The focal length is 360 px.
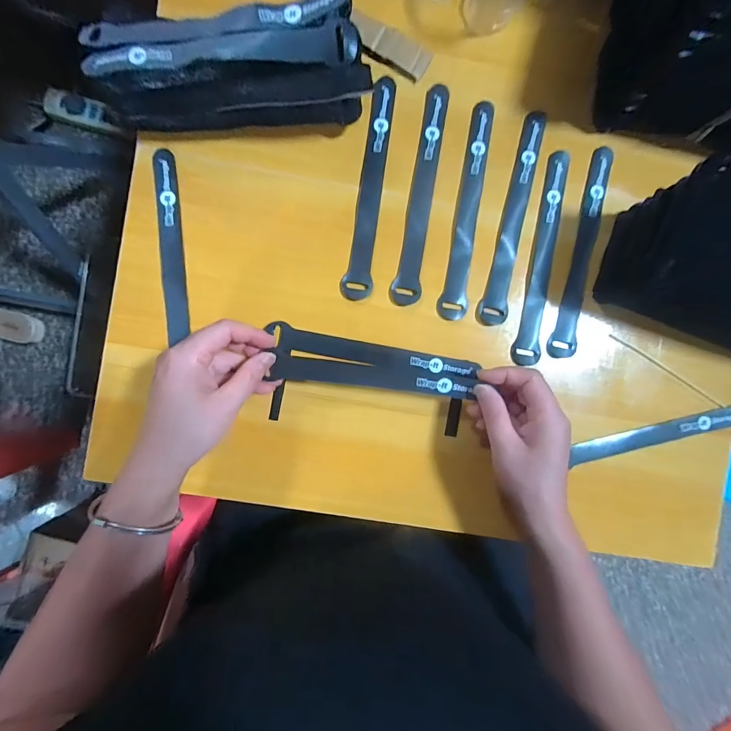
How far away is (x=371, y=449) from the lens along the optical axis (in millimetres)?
343

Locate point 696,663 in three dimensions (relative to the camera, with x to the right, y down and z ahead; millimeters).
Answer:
(974, 876, 1071)

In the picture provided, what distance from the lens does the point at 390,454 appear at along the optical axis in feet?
1.120

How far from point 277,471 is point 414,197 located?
0.289 m

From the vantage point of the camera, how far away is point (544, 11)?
14.39 inches

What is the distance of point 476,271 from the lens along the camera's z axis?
34.4 centimetres

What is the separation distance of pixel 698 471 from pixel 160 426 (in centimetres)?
51.3

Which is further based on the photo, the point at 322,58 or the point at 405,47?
the point at 405,47

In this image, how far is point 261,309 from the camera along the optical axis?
0.333 meters

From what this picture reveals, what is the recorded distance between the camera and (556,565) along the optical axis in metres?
0.279

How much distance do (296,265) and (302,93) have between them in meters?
0.133

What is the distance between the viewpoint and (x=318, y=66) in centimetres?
28.0

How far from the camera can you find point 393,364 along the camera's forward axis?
0.340 metres

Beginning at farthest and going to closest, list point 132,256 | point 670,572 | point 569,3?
point 670,572, point 569,3, point 132,256

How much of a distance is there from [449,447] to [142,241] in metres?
0.346

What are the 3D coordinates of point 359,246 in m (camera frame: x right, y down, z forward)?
(-0.006, -0.111, 0.338)

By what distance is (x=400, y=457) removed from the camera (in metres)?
0.340

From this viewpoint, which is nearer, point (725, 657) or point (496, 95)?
point (496, 95)

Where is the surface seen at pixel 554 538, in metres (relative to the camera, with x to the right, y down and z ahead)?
(0.145, 0.132, 0.278)

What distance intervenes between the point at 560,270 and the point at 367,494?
0.281m

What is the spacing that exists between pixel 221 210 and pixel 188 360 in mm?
166

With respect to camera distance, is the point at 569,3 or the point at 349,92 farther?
the point at 569,3

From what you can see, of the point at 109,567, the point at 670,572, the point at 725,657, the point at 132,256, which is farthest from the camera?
the point at 725,657
